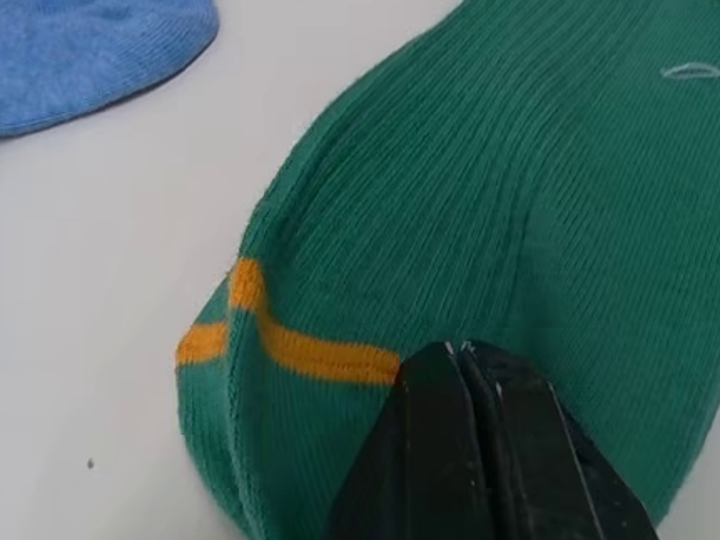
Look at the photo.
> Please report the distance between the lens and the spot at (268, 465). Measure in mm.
86 millimetres, roughly.
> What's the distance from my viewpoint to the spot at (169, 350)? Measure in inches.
That's 4.3 inches.
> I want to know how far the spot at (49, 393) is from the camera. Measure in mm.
Roughly 109 millimetres.
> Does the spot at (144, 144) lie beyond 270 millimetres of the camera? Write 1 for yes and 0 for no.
0
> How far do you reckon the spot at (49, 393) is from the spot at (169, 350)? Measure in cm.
Around 2.0 centimetres, point to point.
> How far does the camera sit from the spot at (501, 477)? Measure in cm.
Roughly 6.3 centimetres from the viewpoint.
